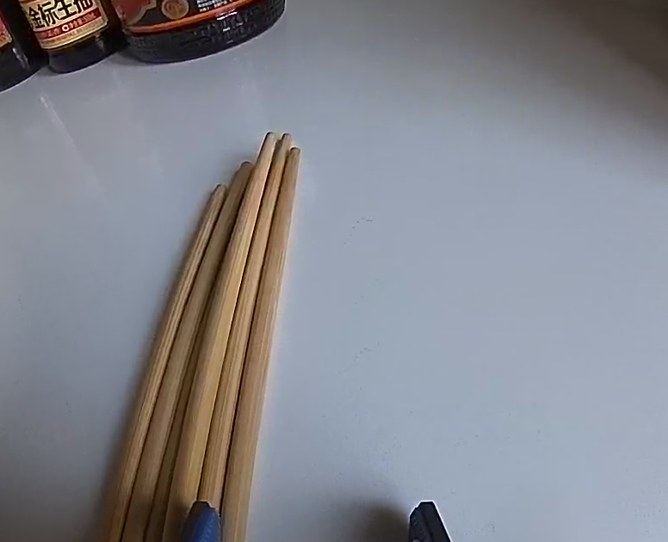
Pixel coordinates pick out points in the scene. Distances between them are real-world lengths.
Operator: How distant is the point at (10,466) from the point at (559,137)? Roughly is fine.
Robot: 0.24 meters
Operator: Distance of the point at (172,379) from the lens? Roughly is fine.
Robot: 0.15 meters
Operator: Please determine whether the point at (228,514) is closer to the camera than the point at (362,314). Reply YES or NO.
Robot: YES
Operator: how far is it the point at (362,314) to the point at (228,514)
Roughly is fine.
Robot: 0.07 meters
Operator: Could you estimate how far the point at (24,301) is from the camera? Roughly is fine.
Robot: 0.18 meters
